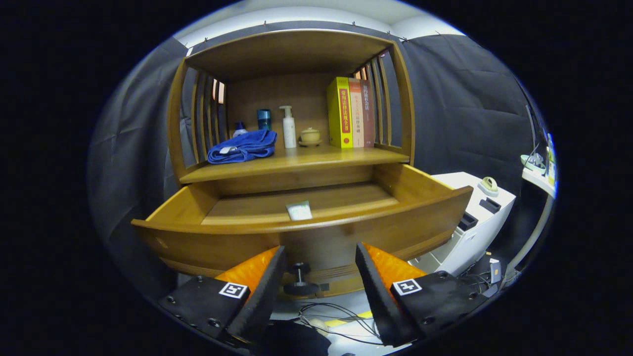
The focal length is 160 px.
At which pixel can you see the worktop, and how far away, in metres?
(316, 159), 0.338 metres

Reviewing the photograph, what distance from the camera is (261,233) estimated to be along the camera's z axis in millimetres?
122

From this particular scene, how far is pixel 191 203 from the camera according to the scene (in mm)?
279

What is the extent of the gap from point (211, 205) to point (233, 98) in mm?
508

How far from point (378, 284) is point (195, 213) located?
390 millimetres

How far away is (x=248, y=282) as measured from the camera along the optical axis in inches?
2.92

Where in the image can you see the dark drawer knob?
(299, 283)

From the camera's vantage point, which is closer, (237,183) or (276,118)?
(237,183)

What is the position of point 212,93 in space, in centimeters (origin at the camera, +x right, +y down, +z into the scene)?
(-38.1, -36.5, 37.9)

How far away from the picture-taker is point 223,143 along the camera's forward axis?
39.5cm

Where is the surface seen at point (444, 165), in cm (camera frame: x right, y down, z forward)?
(94.5, -16.4, 97.3)

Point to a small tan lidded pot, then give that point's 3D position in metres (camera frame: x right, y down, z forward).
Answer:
(310, 136), at (-0.041, -0.198, 0.556)

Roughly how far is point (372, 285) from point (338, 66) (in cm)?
73.4

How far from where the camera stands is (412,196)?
0.32 m

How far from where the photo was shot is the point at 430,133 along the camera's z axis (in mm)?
1006

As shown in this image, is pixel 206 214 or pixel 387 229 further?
pixel 206 214

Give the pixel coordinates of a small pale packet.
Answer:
(298, 211)

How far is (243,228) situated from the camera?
121 millimetres

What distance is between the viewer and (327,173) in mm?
487

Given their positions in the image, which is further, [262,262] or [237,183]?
[237,183]

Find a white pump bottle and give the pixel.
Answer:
[289,127]

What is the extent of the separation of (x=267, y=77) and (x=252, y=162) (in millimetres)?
477

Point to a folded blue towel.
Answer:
[243, 147]
